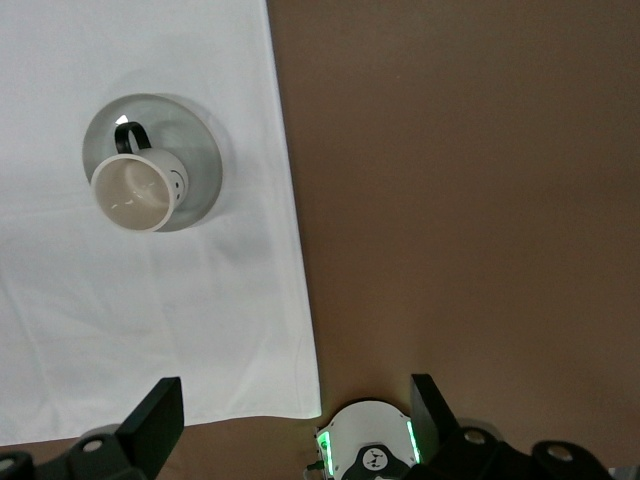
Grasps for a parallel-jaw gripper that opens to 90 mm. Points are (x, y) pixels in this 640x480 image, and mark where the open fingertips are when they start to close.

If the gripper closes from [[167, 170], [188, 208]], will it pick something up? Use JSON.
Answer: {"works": false, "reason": "finger_hits_object"}

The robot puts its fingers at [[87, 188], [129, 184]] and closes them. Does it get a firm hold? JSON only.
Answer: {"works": true}

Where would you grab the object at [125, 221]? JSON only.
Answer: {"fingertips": [[158, 193], [198, 185]]}

